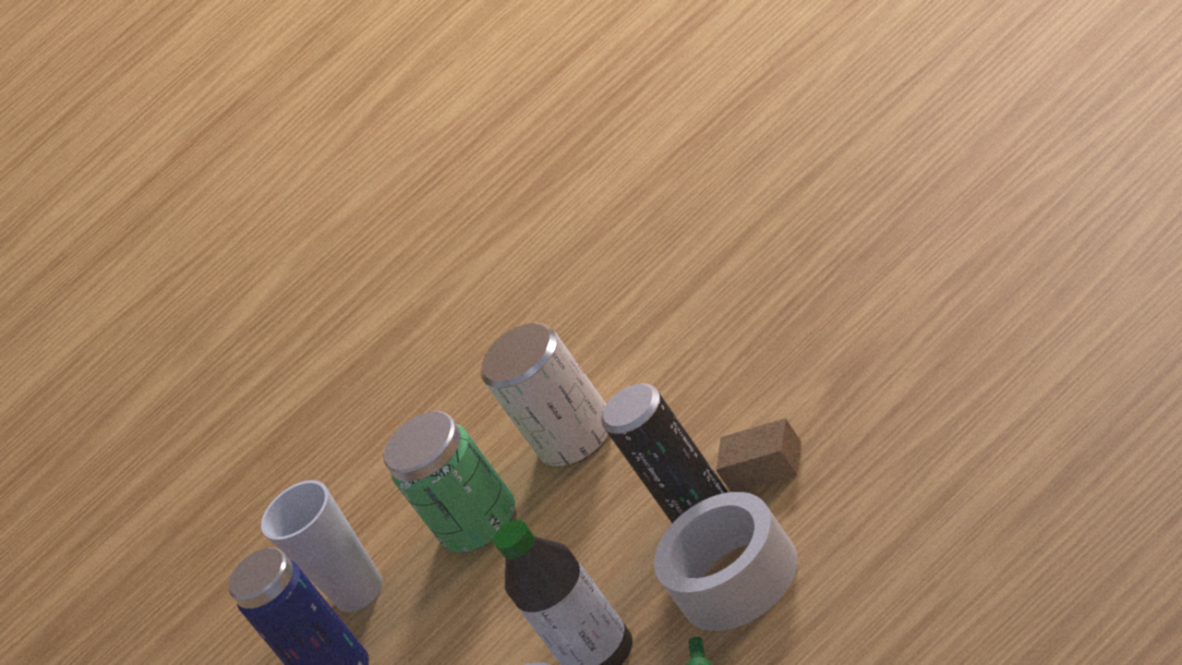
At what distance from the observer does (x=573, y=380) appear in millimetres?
3310

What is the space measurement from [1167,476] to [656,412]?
41.8 cm

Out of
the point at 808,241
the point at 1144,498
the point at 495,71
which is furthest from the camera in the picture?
the point at 495,71

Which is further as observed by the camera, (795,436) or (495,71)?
(495,71)

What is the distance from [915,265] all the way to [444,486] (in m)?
0.440

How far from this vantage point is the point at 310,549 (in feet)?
10.810

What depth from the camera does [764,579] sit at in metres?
3.077

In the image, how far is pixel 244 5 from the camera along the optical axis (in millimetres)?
4202

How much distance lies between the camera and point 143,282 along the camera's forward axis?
12.807 ft

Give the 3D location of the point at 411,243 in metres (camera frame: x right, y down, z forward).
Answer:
(-0.171, -0.085, 3.713)

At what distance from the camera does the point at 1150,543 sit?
2928mm

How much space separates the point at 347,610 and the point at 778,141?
1.927 ft

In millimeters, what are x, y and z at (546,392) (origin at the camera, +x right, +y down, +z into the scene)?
(-38, 50, 3292)

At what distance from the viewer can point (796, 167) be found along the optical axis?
3.491 metres

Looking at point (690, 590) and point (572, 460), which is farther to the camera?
point (572, 460)

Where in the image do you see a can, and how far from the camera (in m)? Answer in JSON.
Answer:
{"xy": [659, 450], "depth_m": 3.136}

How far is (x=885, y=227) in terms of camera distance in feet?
11.037

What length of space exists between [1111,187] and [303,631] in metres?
0.766
